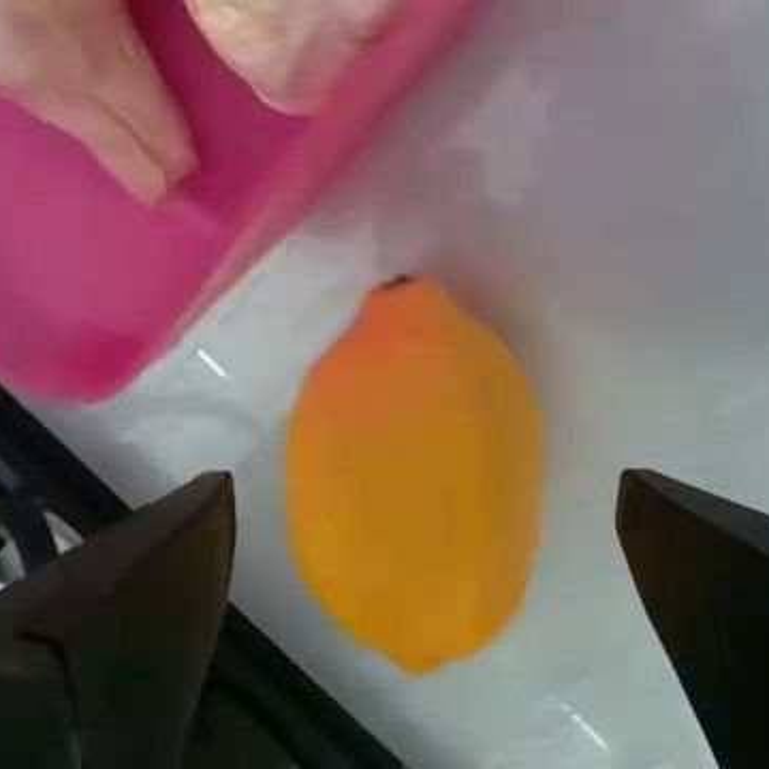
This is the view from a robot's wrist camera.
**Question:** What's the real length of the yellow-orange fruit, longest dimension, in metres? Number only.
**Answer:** 0.074

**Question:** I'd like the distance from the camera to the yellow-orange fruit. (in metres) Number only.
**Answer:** 0.115

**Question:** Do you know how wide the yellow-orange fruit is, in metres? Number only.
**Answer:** 0.047

